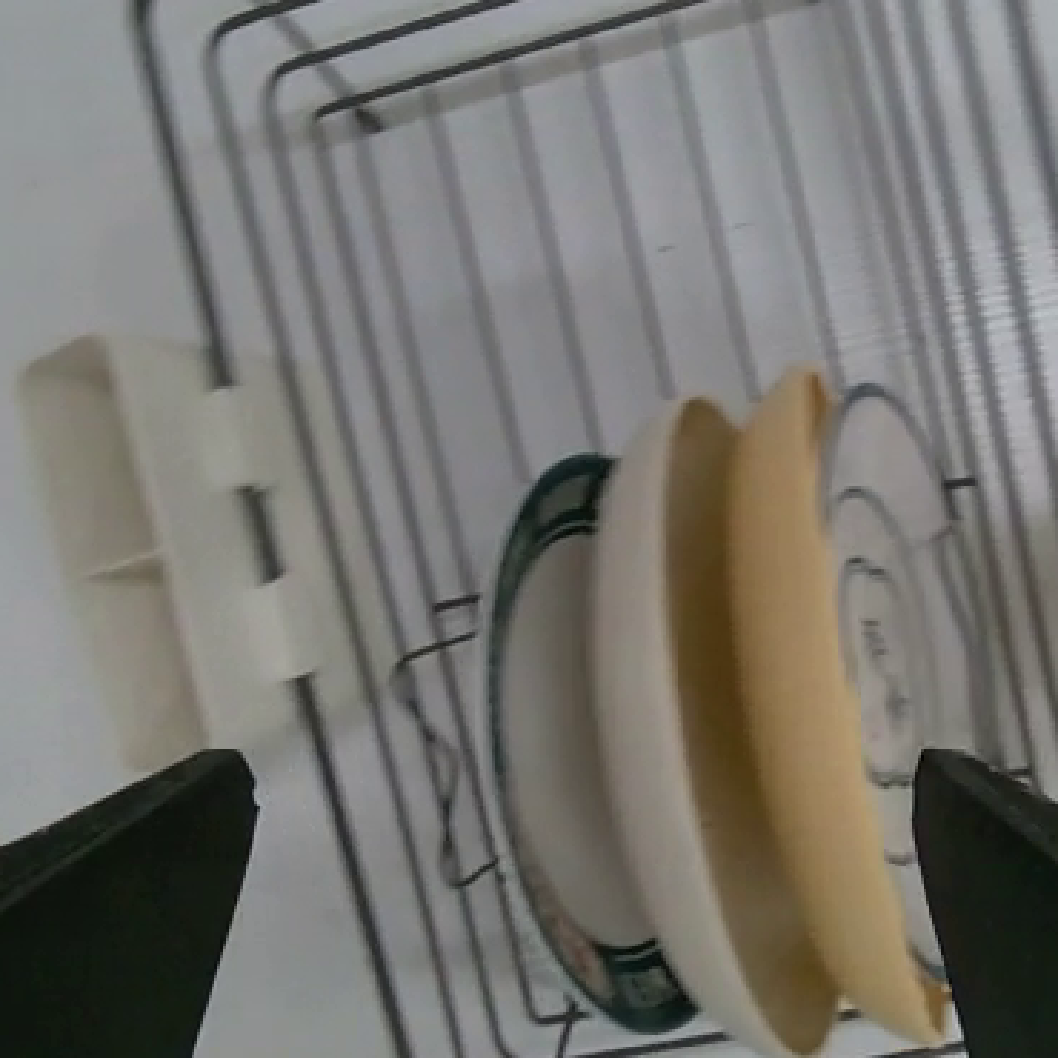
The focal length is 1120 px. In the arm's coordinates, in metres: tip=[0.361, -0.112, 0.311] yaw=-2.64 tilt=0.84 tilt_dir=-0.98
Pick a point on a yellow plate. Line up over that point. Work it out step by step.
Yellow plate: pixel (790, 641)
Where the gripper would land: (637, 700)
Gap right in the image ≈ 0.034 m
Gap up in the image ≈ 0.013 m
Image right, in the arm's axes = (cos(yaw), sin(yaw)) = (cos(-2.64), sin(-2.64)) = (-0.877, -0.481)
Image up, in the arm's axes = (-sin(yaw), cos(yaw)) = (0.481, -0.877)
Move = gap right × image right + gap up × image up = 0.034 × (-0.877, -0.481) + 0.013 × (0.481, -0.877) = (-0.024, -0.028) m
Goal = tip + move = (0.361, -0.112) + (-0.024, -0.028) = (0.337, -0.140) m
Distance to move = √((-0.024)² + (-0.028)²) = 0.037 m
Lined up before moving (within 0.02 m)? 0.037 ≥ 0.02, so no
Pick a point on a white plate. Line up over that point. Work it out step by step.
White plate: pixel (593, 922)
Where the gripper would land: (637, 700)
Gap right in the image ≈ -0.016 m
Gap up in the image ≈ -0.064 m
Image right, in the arm's axes = (cos(yaw), sin(yaw)) = (cos(-2.64), sin(-2.64)) = (-0.877, -0.481)
Image up, in the arm's axes = (-sin(yaw), cos(yaw)) = (0.481, -0.877)
Move = gap right × image right + gap up × image up = -0.016 × (-0.877, -0.481) + (-0.064) × (0.481, -0.877) = (-0.017, 0.064) m
Goal = tip + move = (0.361, -0.112) + (-0.017, 0.064) = (0.344, -0.048) m
Distance to move = √((-0.017)² + 0.064²) = 0.066 m
Lined up before moving (within 0.02 m)? 0.066 ≥ 0.02, so no
